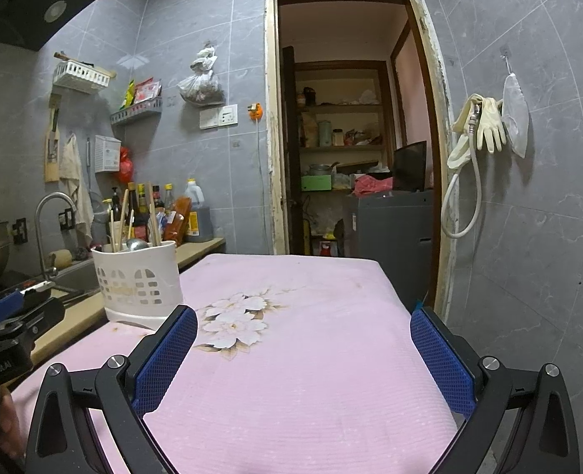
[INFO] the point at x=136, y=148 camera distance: 40.5 in
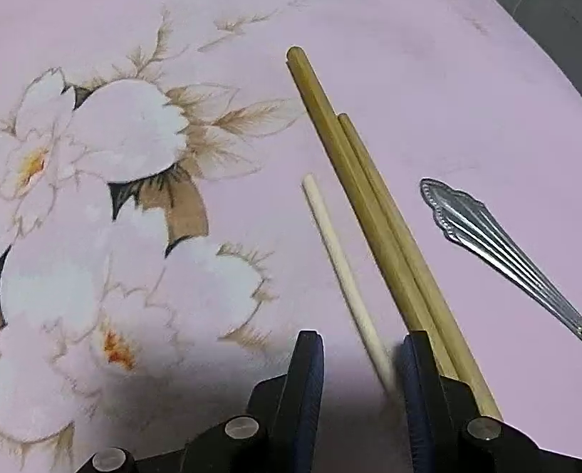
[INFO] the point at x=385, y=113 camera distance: 6.8 in
